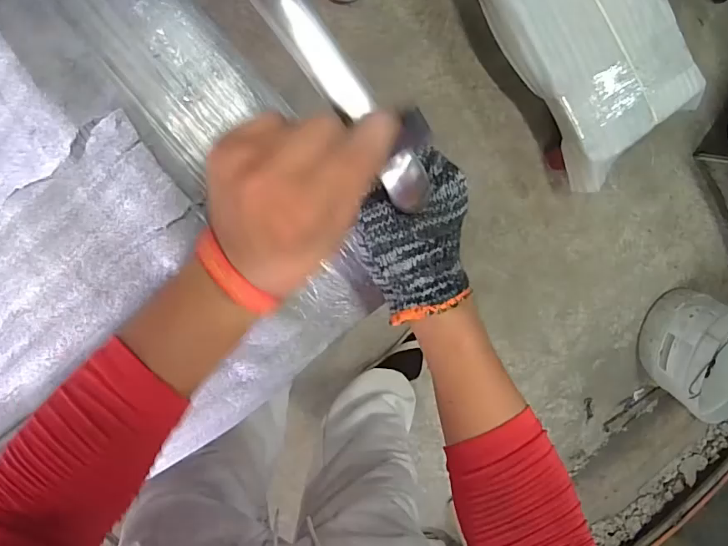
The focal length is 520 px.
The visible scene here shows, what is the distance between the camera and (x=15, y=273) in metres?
0.34

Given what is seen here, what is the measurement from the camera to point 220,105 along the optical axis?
345mm

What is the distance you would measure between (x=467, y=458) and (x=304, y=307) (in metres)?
0.17

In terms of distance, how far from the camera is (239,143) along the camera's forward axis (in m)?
0.25

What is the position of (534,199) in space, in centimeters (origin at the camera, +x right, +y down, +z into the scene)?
(42.7, -18.1, 122.0)

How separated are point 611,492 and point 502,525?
1.35 metres

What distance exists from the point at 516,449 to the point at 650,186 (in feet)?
4.02

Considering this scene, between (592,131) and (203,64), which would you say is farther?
(592,131)

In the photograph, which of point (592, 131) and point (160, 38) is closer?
point (160, 38)

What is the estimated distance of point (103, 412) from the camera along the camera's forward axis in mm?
251

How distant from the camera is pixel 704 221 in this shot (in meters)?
1.31

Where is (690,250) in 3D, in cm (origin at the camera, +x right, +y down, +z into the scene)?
(100.2, -6.7, 133.4)

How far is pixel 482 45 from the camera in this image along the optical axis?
1068 millimetres

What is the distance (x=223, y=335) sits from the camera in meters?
0.29

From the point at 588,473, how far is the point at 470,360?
144.3 cm

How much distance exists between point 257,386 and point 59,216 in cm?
21.1

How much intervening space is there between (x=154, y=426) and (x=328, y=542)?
1.336 feet

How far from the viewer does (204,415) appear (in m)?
0.41

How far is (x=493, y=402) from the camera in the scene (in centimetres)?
33.6

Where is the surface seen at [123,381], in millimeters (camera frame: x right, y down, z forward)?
(-134, 62, 261)
